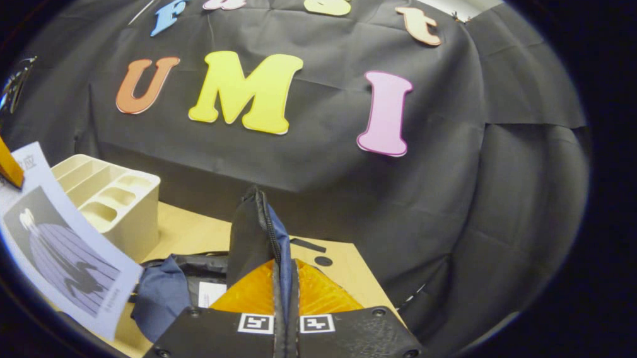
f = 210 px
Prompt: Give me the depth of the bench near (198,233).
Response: ~51.5 centimeters

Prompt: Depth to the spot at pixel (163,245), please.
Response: ~38.9 centimeters

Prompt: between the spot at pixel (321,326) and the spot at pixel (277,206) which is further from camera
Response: the spot at pixel (277,206)

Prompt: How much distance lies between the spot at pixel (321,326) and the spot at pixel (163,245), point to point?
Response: ~53.0 centimeters

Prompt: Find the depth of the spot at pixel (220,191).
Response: ~60.3 centimeters

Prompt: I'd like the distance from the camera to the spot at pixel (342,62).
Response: ~57.4 centimeters

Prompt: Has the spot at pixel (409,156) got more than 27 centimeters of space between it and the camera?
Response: yes

